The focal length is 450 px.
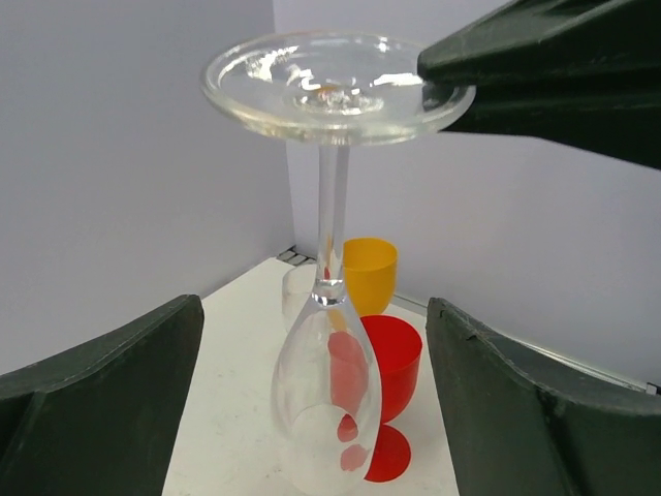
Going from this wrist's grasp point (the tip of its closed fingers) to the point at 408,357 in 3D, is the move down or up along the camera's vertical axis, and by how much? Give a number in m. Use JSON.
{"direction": "down", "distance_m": 0.080}

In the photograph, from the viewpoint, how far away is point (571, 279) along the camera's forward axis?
618 millimetres

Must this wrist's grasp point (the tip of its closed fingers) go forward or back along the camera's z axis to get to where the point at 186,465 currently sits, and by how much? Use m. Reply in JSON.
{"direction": "forward", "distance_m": 0.350}

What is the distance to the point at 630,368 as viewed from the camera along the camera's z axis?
2.013ft

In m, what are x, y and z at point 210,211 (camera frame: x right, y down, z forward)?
(-0.202, -0.062, 0.751)

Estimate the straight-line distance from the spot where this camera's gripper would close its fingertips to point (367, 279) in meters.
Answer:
0.391

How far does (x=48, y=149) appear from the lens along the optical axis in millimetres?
528

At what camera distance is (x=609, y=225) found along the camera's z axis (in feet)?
1.841

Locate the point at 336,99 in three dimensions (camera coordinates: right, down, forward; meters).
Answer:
(0.001, -0.034, 0.101)

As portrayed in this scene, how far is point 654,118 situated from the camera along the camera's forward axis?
0.104 metres

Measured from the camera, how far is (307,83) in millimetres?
108

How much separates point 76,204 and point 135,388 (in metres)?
0.560

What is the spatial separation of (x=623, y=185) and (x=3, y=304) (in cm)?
76.3

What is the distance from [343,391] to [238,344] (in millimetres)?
520

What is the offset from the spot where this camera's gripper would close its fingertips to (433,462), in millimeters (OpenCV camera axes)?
(119, 217, 339)

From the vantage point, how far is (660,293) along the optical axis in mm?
555

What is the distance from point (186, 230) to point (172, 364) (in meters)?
0.633

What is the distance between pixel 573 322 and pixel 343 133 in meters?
0.667

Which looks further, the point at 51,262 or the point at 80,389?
the point at 51,262

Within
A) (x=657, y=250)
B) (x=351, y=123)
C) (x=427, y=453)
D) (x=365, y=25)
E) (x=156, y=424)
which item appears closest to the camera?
(x=351, y=123)

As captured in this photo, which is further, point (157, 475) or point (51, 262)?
point (51, 262)

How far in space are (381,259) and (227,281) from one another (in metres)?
0.369

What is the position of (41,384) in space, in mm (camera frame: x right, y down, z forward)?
(-48, 23, 73)

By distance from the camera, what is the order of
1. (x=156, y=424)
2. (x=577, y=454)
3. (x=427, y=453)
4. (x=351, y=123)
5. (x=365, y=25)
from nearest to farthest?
(x=577, y=454) → (x=351, y=123) → (x=156, y=424) → (x=427, y=453) → (x=365, y=25)

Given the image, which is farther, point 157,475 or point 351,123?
point 157,475

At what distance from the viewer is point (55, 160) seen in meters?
0.537

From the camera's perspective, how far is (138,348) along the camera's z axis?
10.0cm
